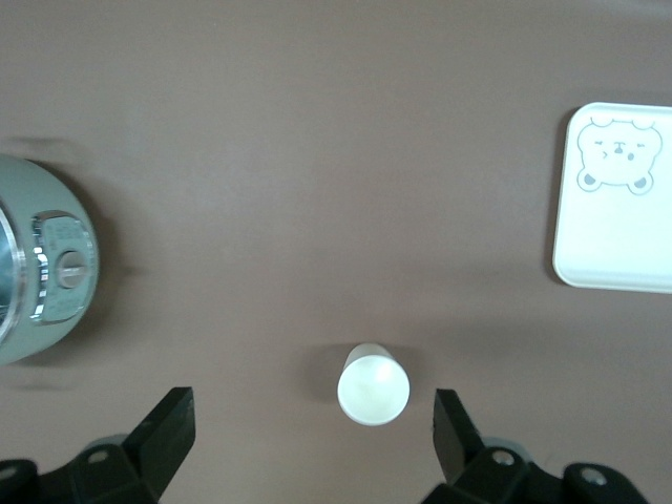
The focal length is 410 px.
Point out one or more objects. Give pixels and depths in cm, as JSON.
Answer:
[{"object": "cream bear tray", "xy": [618, 198], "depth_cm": 49.6}, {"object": "grey lidded pot", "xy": [41, 273], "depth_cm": 40.0}]

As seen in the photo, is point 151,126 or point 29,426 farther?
point 29,426

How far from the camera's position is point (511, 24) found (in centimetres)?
48.4

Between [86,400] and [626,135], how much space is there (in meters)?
0.76

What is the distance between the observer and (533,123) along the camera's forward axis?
0.49 metres

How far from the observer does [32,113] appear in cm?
50.0

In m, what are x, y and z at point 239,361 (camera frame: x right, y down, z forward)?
(-0.128, 0.135, 0.522)

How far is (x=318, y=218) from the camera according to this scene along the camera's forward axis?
506 millimetres

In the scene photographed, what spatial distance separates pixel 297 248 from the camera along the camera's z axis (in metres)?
0.51

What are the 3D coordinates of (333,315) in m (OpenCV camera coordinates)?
(-0.008, 0.074, 0.516)

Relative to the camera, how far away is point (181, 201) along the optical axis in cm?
50.7

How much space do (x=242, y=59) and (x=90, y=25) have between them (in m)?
0.19

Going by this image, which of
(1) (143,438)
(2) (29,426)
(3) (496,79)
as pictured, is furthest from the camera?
(2) (29,426)

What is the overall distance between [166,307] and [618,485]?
51.2cm

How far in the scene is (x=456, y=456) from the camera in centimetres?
12.1

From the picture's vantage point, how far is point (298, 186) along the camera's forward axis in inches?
19.81

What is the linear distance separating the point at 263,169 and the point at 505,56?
324 mm

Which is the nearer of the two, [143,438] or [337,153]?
[143,438]
